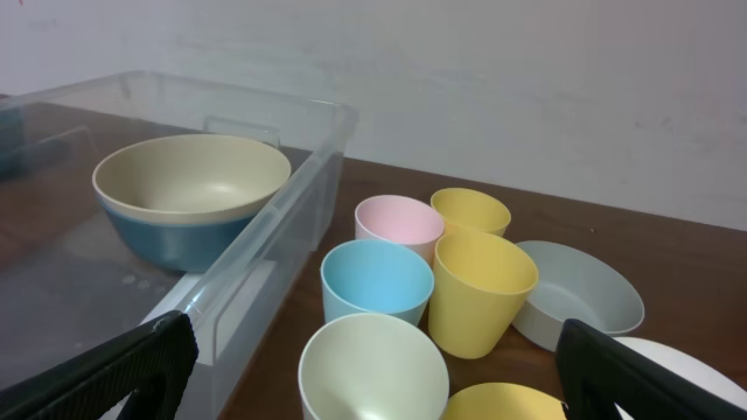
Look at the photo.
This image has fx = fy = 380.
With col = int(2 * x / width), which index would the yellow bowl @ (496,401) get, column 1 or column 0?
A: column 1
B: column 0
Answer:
A
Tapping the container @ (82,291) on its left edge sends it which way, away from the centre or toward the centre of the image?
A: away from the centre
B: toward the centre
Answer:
B
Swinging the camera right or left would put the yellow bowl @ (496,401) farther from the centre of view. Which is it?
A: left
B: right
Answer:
A
